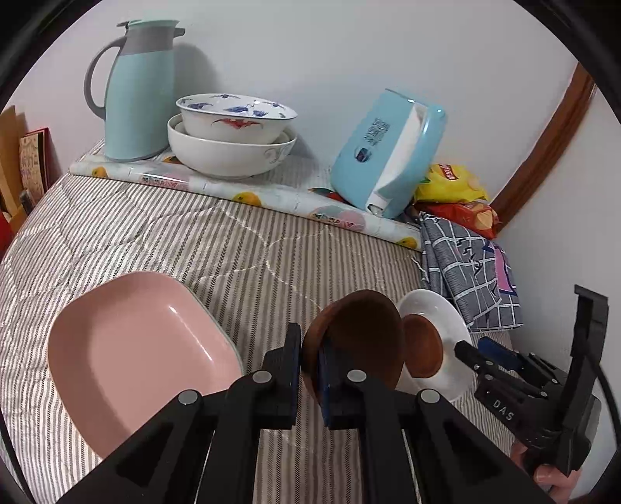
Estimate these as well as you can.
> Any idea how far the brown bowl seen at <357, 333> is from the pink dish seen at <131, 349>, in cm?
17.8 centimetres
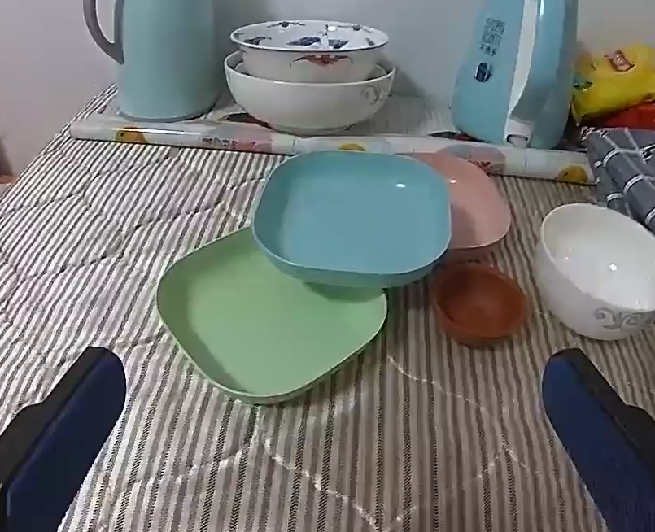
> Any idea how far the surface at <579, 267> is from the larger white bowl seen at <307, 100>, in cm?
29.9 centimetres
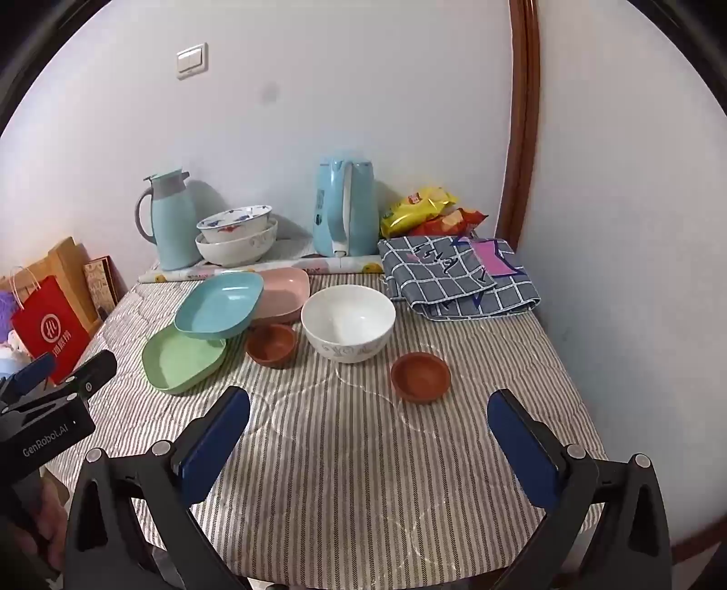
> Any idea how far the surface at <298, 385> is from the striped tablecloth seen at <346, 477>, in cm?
13.5 centimetres
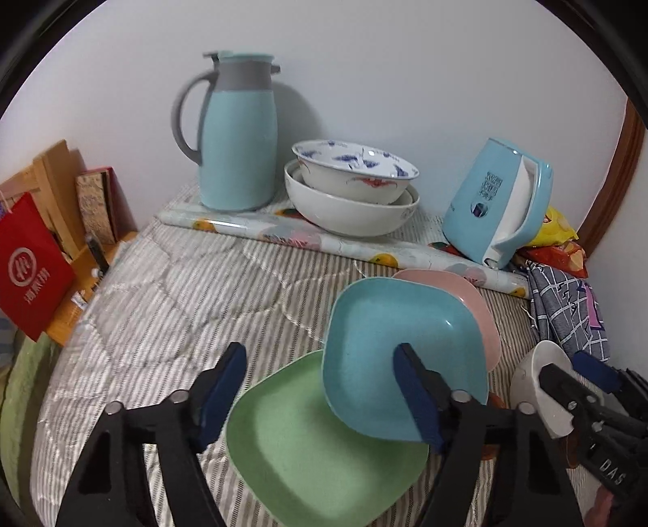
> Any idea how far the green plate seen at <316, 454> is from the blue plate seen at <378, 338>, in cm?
11.5 centimetres
